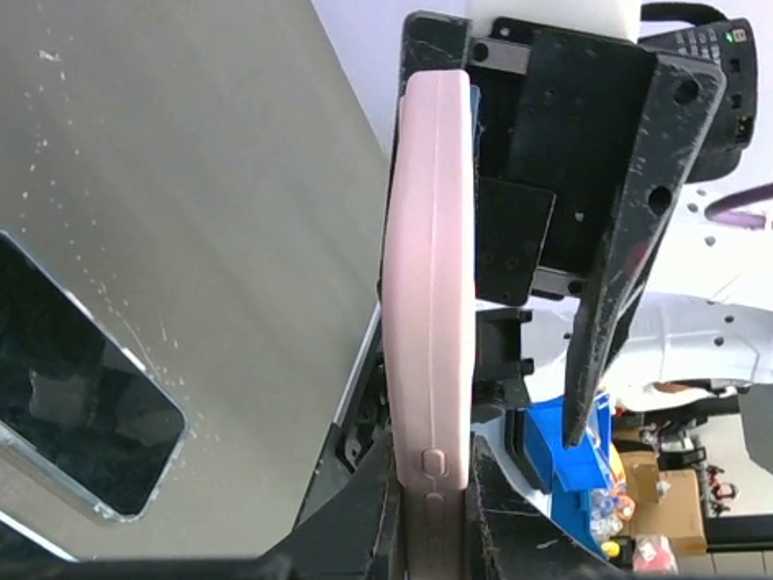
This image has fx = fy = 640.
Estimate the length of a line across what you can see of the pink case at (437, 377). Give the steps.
True size ≈ 1.2 cm
Edges: (387, 377), (470, 377)
Apparent size = 470 - 387 = 83 px
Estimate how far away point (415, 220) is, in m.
0.086
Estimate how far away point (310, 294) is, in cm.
52.7
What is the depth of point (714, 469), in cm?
527.1
